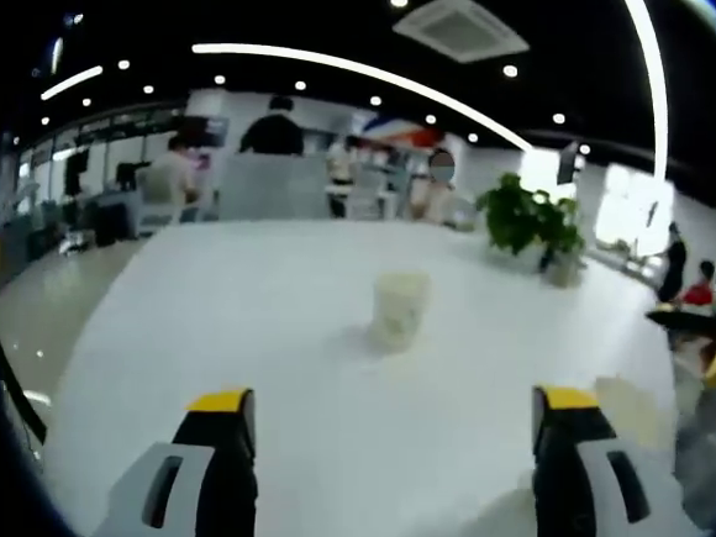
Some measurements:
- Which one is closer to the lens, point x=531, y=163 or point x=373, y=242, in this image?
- point x=373, y=242
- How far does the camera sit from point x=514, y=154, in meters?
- ~5.031 m
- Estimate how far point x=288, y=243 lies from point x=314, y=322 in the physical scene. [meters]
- ~0.390 m
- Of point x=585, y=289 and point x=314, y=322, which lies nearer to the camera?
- point x=314, y=322
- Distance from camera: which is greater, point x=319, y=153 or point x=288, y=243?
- point x=319, y=153
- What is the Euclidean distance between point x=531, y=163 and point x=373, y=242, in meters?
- ~5.928 m
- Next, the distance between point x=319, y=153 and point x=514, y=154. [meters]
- ~4.466 m
